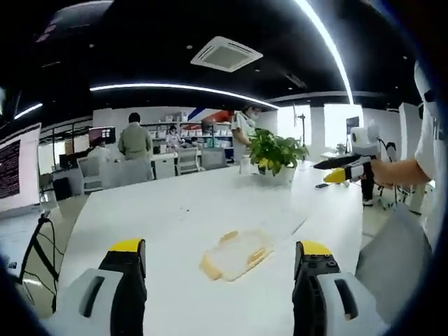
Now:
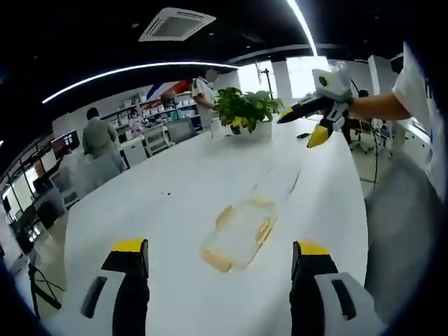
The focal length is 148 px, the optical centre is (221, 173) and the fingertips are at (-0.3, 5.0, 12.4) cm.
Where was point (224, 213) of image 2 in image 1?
[229, 235]
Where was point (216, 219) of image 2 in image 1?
[220, 238]
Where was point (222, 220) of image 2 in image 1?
[226, 240]
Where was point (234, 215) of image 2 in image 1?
[236, 239]
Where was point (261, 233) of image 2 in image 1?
[253, 257]
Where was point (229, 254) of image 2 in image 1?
[222, 268]
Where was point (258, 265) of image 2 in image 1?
[245, 282]
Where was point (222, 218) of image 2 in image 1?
[225, 239]
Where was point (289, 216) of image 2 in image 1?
[284, 251]
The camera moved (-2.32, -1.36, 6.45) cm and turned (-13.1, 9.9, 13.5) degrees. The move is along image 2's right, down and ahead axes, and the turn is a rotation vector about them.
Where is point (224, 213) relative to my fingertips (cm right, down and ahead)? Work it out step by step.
In image 1: (229, 235)
Lens distortion: too large to triangulate
Estimated depth ≈ 31.4 cm
Right of the camera ≈ 0.6 cm
Down from the camera ≈ 8.7 cm
From the fingertips = (right, down, depth) − fingertips = (0.6, 8.7, 31.4) − (-0.3, 5.0, 12.4) = (0.9, 3.7, 19.0) cm
Is that point where the fingertips would close? no
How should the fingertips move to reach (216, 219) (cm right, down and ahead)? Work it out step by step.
In image 1: (220, 238)
Lens distortion: too large to triangulate
Estimated depth ≈ 30.3 cm
Right of the camera ≈ -1.0 cm
Down from the camera ≈ 9.8 cm
From the fingertips = (right, down, depth) − fingertips = (-1.0, 9.8, 30.3) − (-0.3, 5.0, 12.4) = (-0.7, 4.8, 17.9) cm
Is that point where the fingertips would close? no
